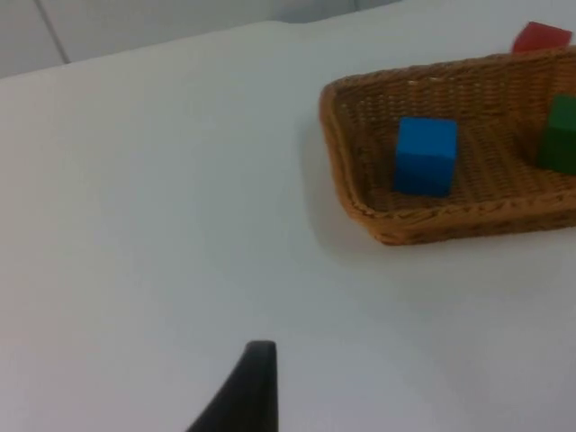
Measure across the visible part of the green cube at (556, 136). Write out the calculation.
Actual span ≈ 6.8 cm
Edge pixels: (556, 95), (556, 170)
Span in the image = 170 - 95 = 75 px
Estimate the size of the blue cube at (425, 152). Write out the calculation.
Actual span ≈ 6.8 cm
Edge pixels: (422, 194), (429, 119)
Span in the image = sqrt((429 - 422)^2 + (194 - 119)^2) = 75 px
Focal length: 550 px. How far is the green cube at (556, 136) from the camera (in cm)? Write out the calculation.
Depth = focal length * actual span / span in the image = 550 * 6.8 / 75 = 49.9 cm
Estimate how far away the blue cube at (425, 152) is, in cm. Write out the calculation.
Depth = focal length * actual span / span in the image = 550 * 6.8 / 75 = 49.9 cm
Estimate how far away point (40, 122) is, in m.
0.64
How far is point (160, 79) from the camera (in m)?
0.68
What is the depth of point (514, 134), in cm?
55.8
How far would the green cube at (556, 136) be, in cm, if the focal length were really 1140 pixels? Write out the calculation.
Depth = focal length * actual span / span in the image = 1140 * 6.8 / 75 = 103.4 cm
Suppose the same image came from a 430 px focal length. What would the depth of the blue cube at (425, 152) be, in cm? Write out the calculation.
Depth = focal length * actual span / span in the image = 430 * 6.8 / 75 = 39.0 cm
